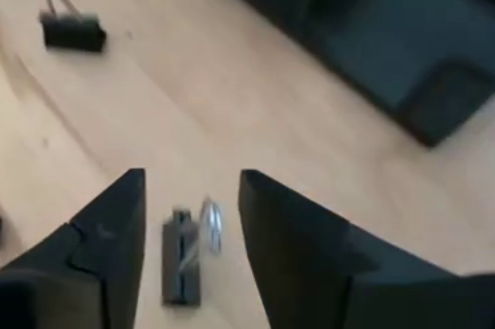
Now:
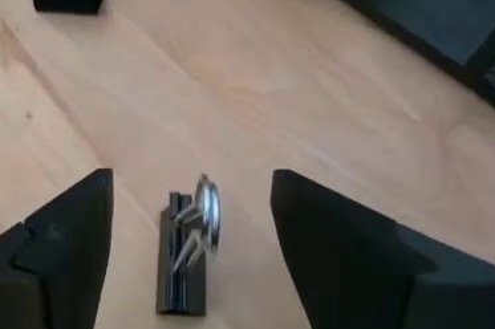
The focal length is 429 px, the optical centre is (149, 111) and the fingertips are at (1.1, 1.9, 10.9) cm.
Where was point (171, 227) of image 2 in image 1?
[175, 236]
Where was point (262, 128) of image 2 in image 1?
[240, 154]
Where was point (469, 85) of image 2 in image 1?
[398, 122]
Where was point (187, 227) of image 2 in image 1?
[190, 236]
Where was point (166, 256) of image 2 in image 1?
[173, 259]
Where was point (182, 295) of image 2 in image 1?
[185, 289]
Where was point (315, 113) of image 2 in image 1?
[282, 142]
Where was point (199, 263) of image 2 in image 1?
[197, 263]
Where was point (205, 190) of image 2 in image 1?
[209, 208]
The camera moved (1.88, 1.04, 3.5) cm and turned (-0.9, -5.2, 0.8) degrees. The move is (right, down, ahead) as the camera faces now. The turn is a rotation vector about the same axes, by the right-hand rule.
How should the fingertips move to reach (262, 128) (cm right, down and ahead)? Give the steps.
Match in image 1: (240, 154)
Lens distortion: small
With the camera's turn undone = (240, 154) rotated by (0.9, 5.2, -0.8) degrees = (282, 147)
Parallax in x = 282 - 262 = 20 px
Pixels from centre = 282 - 149 = 133 px
Depth = (focal length * move right - pixels from centre * move ahead) / parallax = (429 * 1.88 - 133 * 3.5) / 20 = (806.52 - 465.5) / 20 = 341.02 / 20 = 17.1 cm
Right of the camera = (x - centre x) * depth / focal length = (262 - 149) * 17.1 / 429 = 4.5 cm
Down from the camera = (y - centre y) * depth / focal length = (128 - 111) * 17.1 / 429 = 0.7 cm
From the fingertips = (right, down, depth) - fingertips = (4.5, 0.7, 17.1) - (1.1, 1.9, 10.9) = (3.4, -1.2, 6.2) cm
Between the fingers? no
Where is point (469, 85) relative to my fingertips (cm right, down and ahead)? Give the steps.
Match in image 1: (398, 122)
Lens distortion: small
With the camera's turn undone = (398, 122) rotated by (0.9, 5.2, -0.8) degrees = (453, 112)
Parallax in y = 112 - 85 = 27 px
Pixels from centre = 112 - 111 = 1 px
Depth = (focal length * move down - pixels from centre * move ahead) / parallax = (429 * 1.04 - 1 * 3.5) / 27 = (446.16 - 3.5) / 27 = 442.66 / 27 = 16.4 cm
Right of the camera ~ 12.4 cm
Down from the camera ~ -1.0 cm
From the fingertips = (right, down, depth) - fingertips = (12.4, -1.0, 16.4) - (1.1, 1.9, 10.9) = (11.3, -2.9, 5.5) cm
Between the fingers? no
